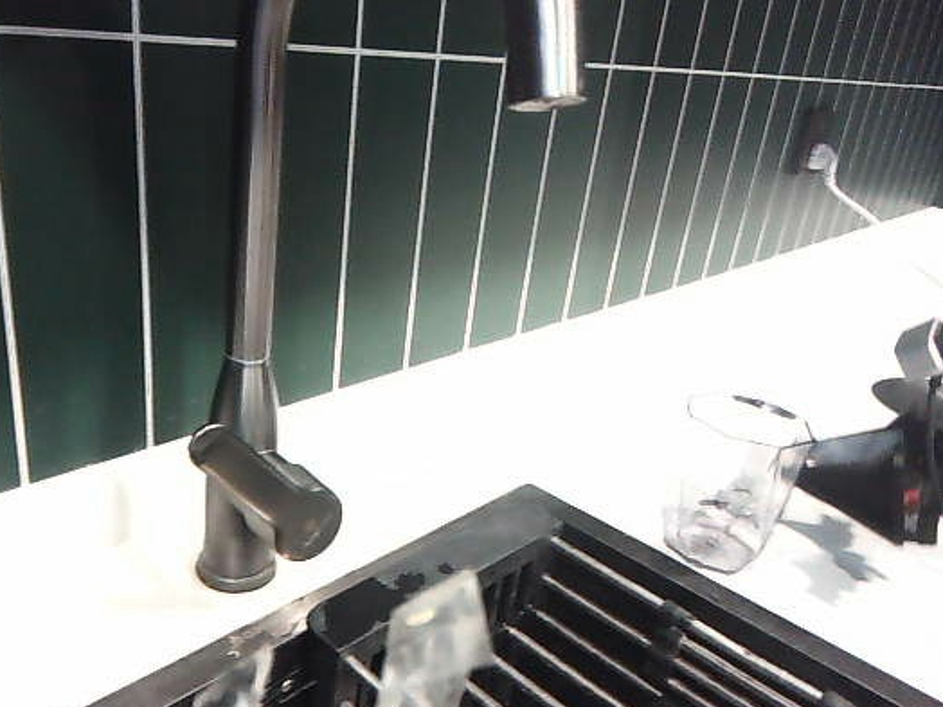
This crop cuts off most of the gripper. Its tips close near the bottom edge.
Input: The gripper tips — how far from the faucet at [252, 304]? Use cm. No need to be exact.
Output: 34
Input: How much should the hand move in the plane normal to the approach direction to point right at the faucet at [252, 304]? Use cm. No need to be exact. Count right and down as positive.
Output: (-7, 9)
